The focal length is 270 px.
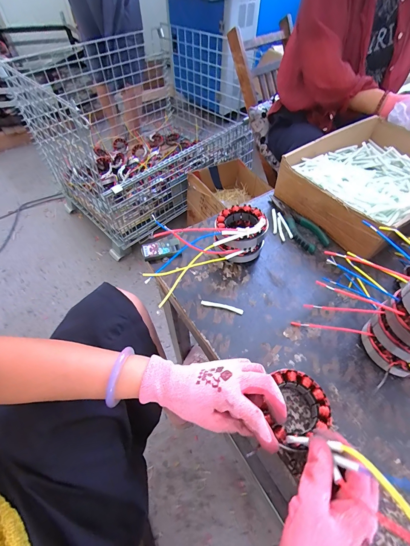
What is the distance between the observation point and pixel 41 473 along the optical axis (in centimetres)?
32.7

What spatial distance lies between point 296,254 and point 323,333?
0.503ft

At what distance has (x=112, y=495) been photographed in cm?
38.7

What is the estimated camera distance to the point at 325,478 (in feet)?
0.791

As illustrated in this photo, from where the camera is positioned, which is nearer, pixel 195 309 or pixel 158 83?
pixel 195 309

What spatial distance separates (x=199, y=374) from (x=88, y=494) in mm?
240

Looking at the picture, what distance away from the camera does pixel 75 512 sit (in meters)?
0.344

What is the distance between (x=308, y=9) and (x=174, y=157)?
1.809 feet

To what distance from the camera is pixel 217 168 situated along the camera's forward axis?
1.098m

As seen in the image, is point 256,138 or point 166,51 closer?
point 256,138

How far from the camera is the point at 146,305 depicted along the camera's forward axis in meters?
1.054

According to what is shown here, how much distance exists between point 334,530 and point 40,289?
3.929ft

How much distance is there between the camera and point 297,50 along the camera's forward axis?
0.803m

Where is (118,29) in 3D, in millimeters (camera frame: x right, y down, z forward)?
(-344, -976, 1088)

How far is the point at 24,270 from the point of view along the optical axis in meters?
1.197

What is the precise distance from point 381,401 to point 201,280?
299mm

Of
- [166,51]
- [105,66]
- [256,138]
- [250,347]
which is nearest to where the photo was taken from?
[250,347]

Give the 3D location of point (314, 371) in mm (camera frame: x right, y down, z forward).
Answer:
(150, 135, 372)

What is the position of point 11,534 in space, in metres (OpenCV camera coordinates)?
(-0.201, 0.272, 0.283)

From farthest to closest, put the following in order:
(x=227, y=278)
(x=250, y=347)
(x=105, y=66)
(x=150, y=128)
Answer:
(x=150, y=128), (x=105, y=66), (x=227, y=278), (x=250, y=347)

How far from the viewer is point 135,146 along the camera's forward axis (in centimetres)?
140.4

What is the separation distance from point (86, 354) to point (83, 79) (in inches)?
57.90

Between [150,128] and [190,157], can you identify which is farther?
[150,128]
